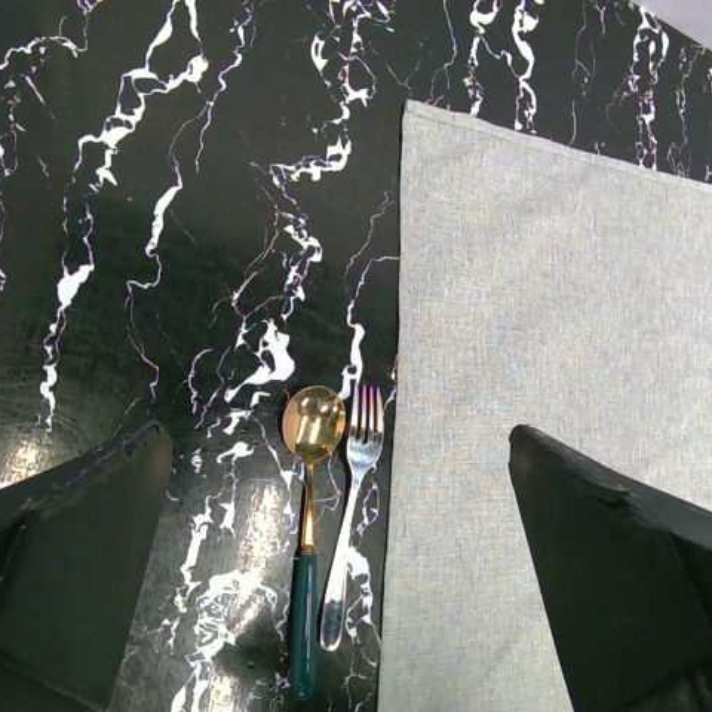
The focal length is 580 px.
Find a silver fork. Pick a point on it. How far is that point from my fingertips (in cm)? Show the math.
Where the fingertips would meet: at (343, 436), depth ≈ 14.9 cm
Silver fork: at (367, 429), depth ≈ 37.5 cm
Ahead = object depth − fingertip depth = 37.5 − 14.9 = 22.6 cm
Right of the fingertips ≈ 1.3 cm
Down from the fingertips ≈ 2.5 cm
Distance = √(ahead² + right² + down²) = √(22.6² + 1.3² + 2.5²) = 22.8 cm
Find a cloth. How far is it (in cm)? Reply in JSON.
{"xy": [626, 310], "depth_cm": 47.9}
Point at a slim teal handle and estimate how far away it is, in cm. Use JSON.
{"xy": [304, 644], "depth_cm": 34.5}
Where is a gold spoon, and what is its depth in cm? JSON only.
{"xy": [313, 419], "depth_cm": 35.0}
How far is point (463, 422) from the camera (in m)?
0.41
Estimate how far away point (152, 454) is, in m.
0.13
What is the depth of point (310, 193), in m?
0.39
